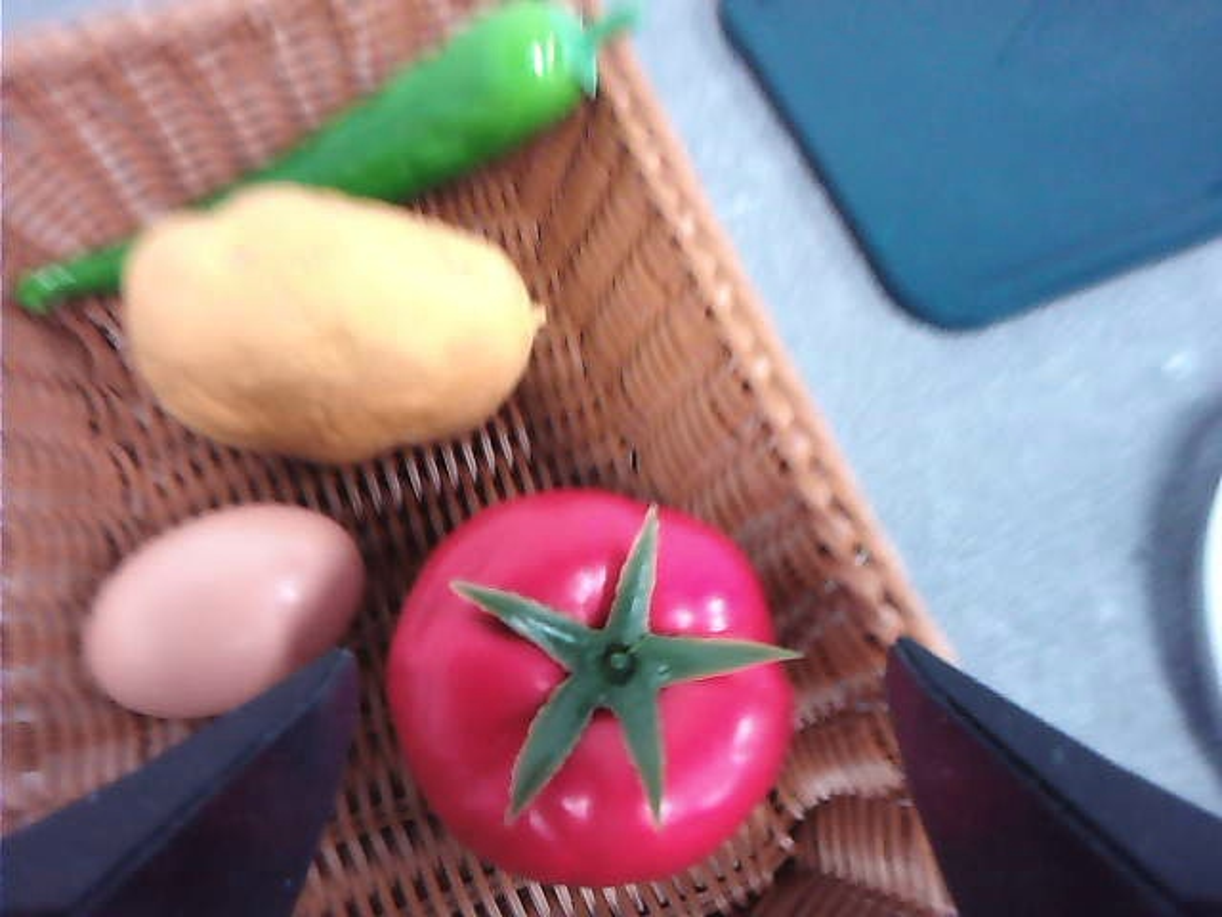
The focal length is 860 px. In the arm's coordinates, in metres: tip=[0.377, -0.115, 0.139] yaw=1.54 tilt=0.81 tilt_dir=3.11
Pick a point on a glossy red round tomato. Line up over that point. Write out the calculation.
Glossy red round tomato: pixel (594, 688)
Where the gripper would land: (631, 707)
Gap right in the picture ≈ -0.006 m
Gap up in the picture ≈ 0.003 m
Picture right, in the arm's axes = (cos(yaw), sin(yaw)) = (cos(1.54), sin(1.54)) = (0.031, 1.000)
Picture up, in the arm's axes = (-sin(yaw), cos(yaw)) = (-1.000, 0.031)
Move = gap right × picture right + gap up × picture up = -0.006 × (0.031, 1.000) + 0.003 × (-1.000, 0.031) = (-0.003, -0.006) m
New position = tip + move = (0.377, -0.115) + (-0.003, -0.006) = (0.374, -0.121) m
Length of the move = √((-0.003)² + (-0.006)²) = 0.007 m
Lined up already (within 0.02 m)? 0.007 < 0.02, so yes
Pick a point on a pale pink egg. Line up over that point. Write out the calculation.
Pale pink egg: pixel (220, 608)
Where the gripper would land: (631, 707)
Gap right in the picture ≈ -0.088 m
Gap up in the picture ≈ 0.025 m
Picture right, in the arm's axes = (cos(yaw), sin(yaw)) = (cos(1.54), sin(1.54)) = (0.031, 1.000)
Picture up, in the arm's axes = (-sin(yaw), cos(yaw)) = (-1.000, 0.031)
Move = gap right × picture right + gap up × picture up = -0.088 × (0.031, 1.000) + 0.025 × (-1.000, 0.031) = (-0.028, -0.087) m
New position = tip + move = (0.377, -0.115) + (-0.028, -0.087) = (0.349, -0.202) m
Length of the move = √((-0.028)² + (-0.087)²) = 0.091 m
Lined up already (within 0.02 m)? 0.091 ≥ 0.02, so no
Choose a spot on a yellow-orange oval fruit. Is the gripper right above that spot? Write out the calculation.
Yellow-orange oval fruit: pixel (323, 319)
Where the gripper would land: (631, 707)
Gap right in the picture ≈ -0.068 m
Gap up in the picture ≈ 0.084 m
Picture right, in the arm's axes = (cos(yaw), sin(yaw)) = (cos(1.54), sin(1.54)) = (0.031, 1.000)
Picture up, in the arm's axes = (-sin(yaw), cos(yaw)) = (-1.000, 0.031)
Move = gap right × picture right + gap up × picture up = -0.068 × (0.031, 1.000) + 0.084 × (-1.000, 0.031) = (-0.086, -0.065) m
New position = tip + move = (0.377, -0.115) + (-0.086, -0.065) = (0.291, -0.180) m
Length of the move = √((-0.086)² + (-0.065)²) = 0.108 m
Lined up (within 0.02 m)? 0.108 ≥ 0.02, so no
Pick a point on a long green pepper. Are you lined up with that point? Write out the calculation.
Long green pepper: pixel (411, 125)
Where the gripper would land: (631, 707)
Gap right in the picture ≈ -0.057 m
Gap up in the picture ≈ 0.150 m
Picture right, in the arm's axes = (cos(yaw), sin(yaw)) = (cos(1.54), sin(1.54)) = (0.031, 1.000)
Picture up, in the arm's axes = (-sin(yaw), cos(yaw)) = (-1.000, 0.031)
Move = gap right × picture right + gap up × picture up = -0.057 × (0.031, 1.000) + 0.150 × (-1.000, 0.031) = (-0.152, -0.052) m
New position = tip + move = (0.377, -0.115) + (-0.152, -0.052) = (0.225, -0.167) m
Length of the move = √((-0.152)² + (-0.052)²) = 0.161 m
Lined up (within 0.02 m)? 0.161 ≥ 0.02, so no
